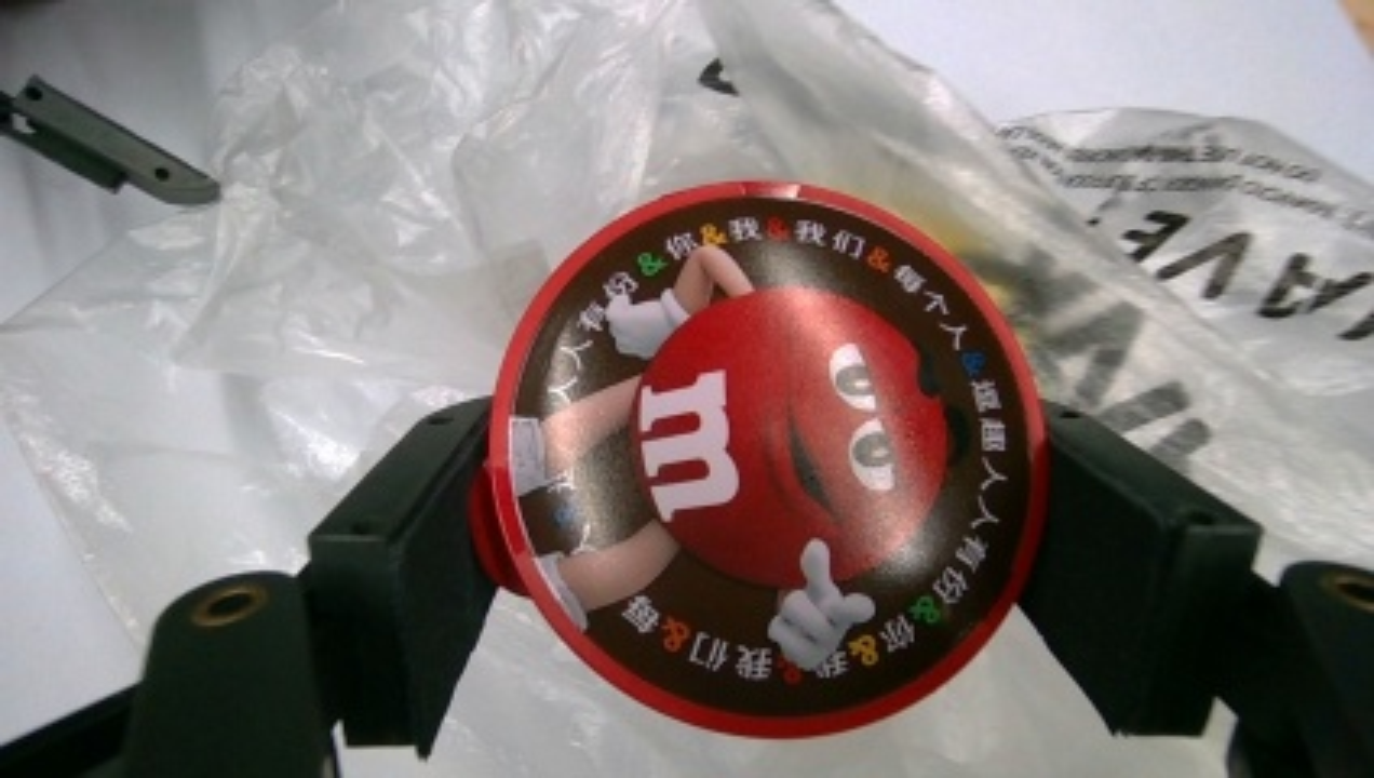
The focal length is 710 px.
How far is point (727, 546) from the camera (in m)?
0.081
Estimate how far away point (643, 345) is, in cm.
8.4
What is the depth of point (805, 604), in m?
0.080
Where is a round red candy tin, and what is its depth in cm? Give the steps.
Position in the image: (763, 465)
Endpoints: (490, 460), (1045, 460)
Size in the image = 1045 − 490 = 555 px
Physical size ≈ 6.5 cm
Distance = focal length × physical size / size in the image = 710 × 6.5 / 555 = 8.3 cm
